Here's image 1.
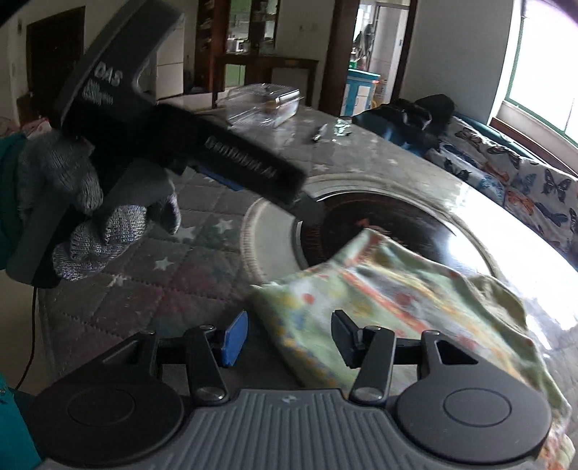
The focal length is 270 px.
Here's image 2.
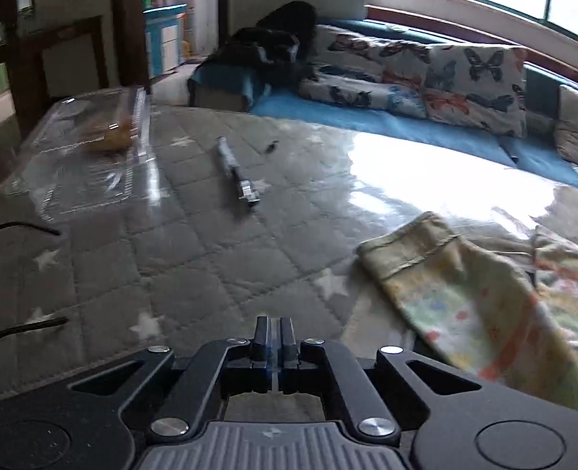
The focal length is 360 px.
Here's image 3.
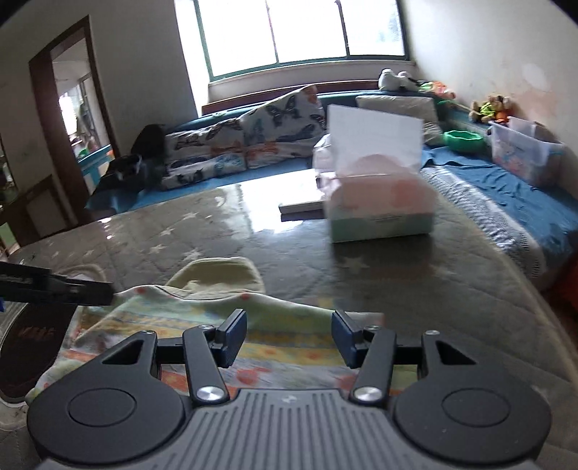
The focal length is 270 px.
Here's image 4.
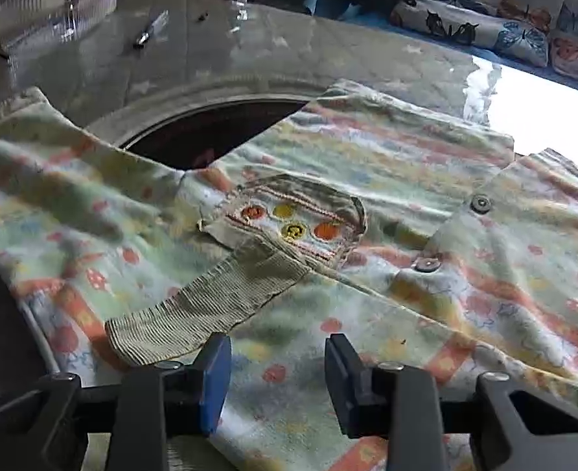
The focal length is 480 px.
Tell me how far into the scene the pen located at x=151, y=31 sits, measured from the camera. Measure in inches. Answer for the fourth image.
20.9 inches

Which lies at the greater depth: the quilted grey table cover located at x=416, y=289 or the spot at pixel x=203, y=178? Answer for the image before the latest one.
the spot at pixel x=203, y=178

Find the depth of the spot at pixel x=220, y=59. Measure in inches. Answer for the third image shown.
83.9 inches

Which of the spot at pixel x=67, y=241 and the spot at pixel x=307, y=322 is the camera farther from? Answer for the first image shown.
the spot at pixel x=307, y=322

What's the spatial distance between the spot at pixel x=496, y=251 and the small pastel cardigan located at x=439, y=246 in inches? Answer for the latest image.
1.4 inches

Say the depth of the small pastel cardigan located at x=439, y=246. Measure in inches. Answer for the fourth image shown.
10.2 inches

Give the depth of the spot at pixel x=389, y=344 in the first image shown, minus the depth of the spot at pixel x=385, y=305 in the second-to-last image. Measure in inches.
-5.1 inches

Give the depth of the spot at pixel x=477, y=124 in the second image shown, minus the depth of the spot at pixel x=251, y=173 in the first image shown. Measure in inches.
54.1 inches

